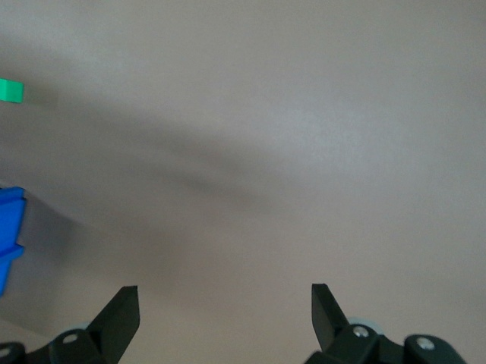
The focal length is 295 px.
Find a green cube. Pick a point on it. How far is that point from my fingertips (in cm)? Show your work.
Where the fingertips would meet: at (225, 290), depth ≈ 16.4 cm
Green cube: at (11, 91), depth ≈ 51.5 cm
Forward = object depth - fingertip depth = 51.5 - 16.4 = 35.1 cm
Right of the fingertips ≈ -40.2 cm
Down from the fingertips ≈ -22.3 cm
Straight-line distance = √(forward² + right² + down²) = √(35.1² + (-40.2)² + (-22.3)²) = 57.8 cm
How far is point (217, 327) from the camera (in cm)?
56.9
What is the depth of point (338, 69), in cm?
47.7
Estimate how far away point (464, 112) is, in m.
0.467
